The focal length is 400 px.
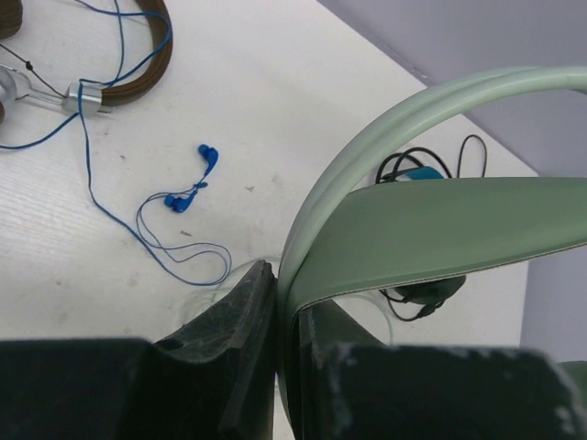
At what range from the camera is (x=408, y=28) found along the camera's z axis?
1.823 ft

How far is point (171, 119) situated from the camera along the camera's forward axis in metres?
0.419

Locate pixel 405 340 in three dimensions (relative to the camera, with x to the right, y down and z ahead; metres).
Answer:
(0.171, 0.183, 0.597)

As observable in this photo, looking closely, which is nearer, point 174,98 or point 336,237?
point 336,237

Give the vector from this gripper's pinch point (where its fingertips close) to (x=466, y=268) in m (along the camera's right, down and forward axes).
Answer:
(0.047, -0.006, -0.047)

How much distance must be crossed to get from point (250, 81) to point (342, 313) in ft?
1.401

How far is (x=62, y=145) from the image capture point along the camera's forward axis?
36.3 centimetres

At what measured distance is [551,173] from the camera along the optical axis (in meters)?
0.833

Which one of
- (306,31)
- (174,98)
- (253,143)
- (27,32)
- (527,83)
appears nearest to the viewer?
(527,83)

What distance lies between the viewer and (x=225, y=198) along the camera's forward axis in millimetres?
448

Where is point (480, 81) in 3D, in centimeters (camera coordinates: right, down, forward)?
(5.1, -3.8, 10.6)

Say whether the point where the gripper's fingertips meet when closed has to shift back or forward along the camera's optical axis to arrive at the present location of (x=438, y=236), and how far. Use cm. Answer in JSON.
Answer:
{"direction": "back", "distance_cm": 4.0}

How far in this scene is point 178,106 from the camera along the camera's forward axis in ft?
1.390

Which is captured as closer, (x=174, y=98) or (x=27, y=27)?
(x=27, y=27)

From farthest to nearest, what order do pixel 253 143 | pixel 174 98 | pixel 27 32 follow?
pixel 253 143, pixel 174 98, pixel 27 32

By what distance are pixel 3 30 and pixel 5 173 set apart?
0.115 meters

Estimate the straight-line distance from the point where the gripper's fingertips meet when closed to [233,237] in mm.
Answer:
308

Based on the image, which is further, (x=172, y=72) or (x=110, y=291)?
(x=172, y=72)

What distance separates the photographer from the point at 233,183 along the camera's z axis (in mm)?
454

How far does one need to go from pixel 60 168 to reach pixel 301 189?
10.38 inches

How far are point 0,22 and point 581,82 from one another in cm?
38.7

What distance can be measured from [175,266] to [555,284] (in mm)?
793

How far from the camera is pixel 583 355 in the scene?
2.421 feet

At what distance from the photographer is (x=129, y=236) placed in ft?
1.280

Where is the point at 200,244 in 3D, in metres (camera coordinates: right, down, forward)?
(-0.100, 0.026, 0.430)

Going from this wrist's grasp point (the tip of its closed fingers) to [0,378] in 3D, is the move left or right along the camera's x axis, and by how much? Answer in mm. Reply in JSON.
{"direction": "left", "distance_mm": 22}

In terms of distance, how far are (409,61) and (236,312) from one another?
623 mm
